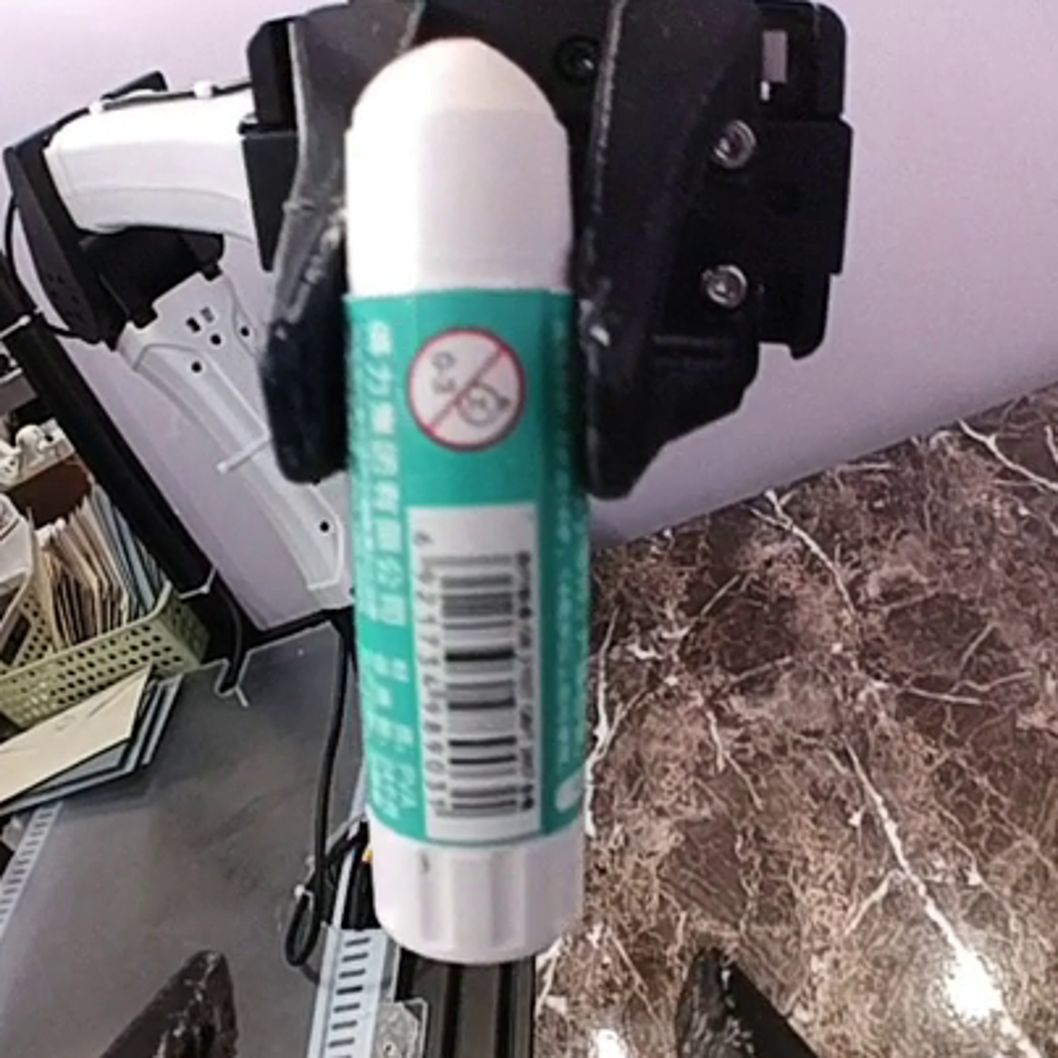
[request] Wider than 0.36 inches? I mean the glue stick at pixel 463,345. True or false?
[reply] True.
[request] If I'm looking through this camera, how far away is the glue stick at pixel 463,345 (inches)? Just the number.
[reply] 3
